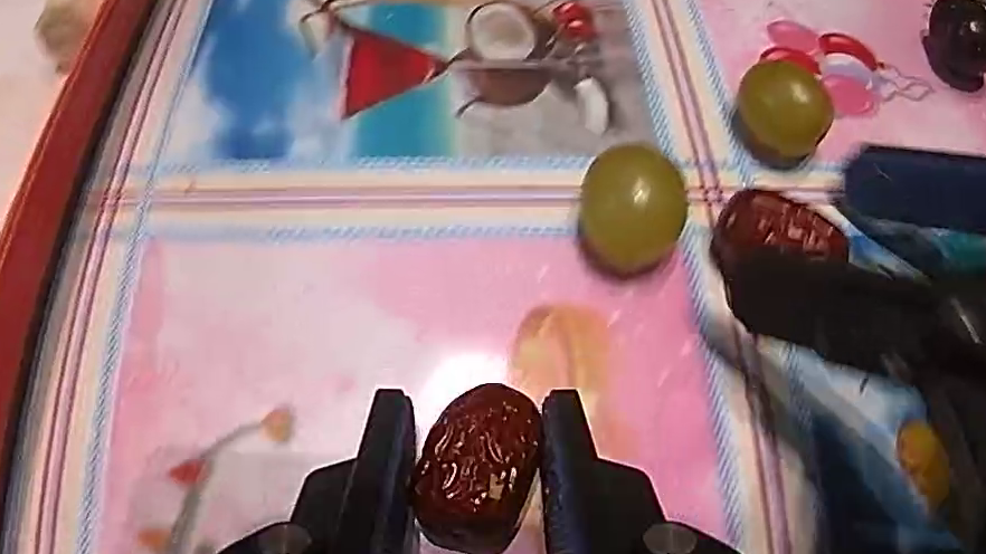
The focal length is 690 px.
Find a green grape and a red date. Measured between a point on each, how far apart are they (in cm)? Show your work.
Green grape: pixel (633, 209), depth ≈ 13.6 cm
Red date: pixel (480, 468), depth ≈ 10.7 cm
Difference across the image ≈ 5.3 cm
Depth difference = 13.6 − 10.7 = 2.9 cm
Distance = √(difference across the image² + depth difference²) = √(5.3² + 2.9²) = 6.0 cm
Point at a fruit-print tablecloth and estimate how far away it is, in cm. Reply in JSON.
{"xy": [306, 326], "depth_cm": 14.0}
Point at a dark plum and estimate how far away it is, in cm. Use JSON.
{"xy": [963, 38], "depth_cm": 17.5}
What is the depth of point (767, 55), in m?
0.187
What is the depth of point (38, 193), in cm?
12.8
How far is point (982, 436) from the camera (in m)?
0.067
